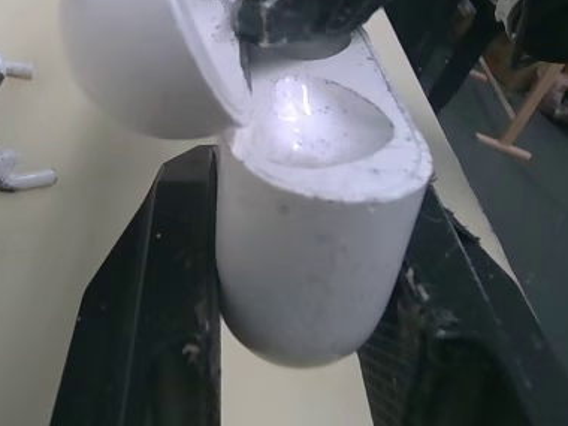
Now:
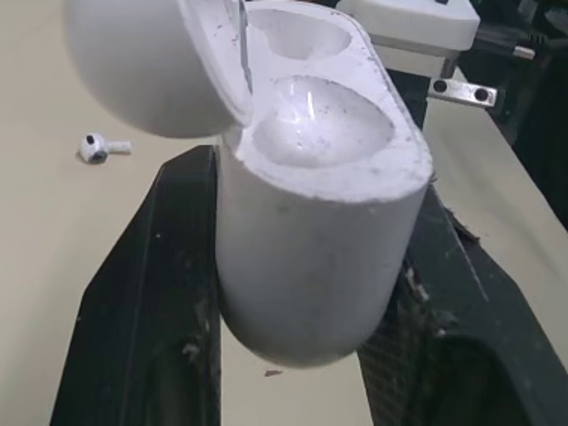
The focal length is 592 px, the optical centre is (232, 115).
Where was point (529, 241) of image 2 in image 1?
hidden
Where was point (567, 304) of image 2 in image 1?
hidden
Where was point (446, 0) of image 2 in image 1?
out of view
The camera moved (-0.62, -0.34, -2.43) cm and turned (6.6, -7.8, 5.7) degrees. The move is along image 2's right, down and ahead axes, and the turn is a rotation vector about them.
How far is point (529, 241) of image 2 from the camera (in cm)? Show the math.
In image 1: hidden, so can't triangulate
Depth ≈ 34.2 cm
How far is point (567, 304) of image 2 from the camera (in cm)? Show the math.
In image 1: hidden, so can't triangulate
Depth ≈ 29.4 cm
